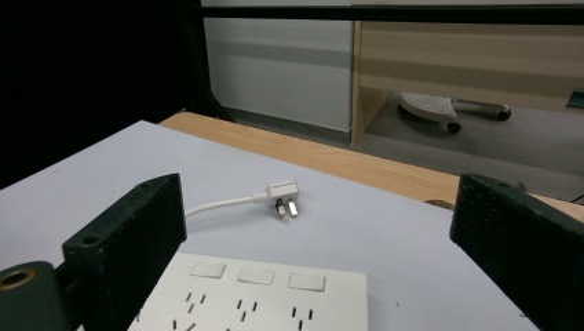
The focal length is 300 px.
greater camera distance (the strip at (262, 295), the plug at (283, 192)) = plug
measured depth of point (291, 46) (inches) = 59
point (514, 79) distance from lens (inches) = 46
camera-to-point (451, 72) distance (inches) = 49
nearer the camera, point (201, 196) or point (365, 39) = point (201, 196)
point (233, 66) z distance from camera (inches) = 68
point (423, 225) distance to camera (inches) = 12
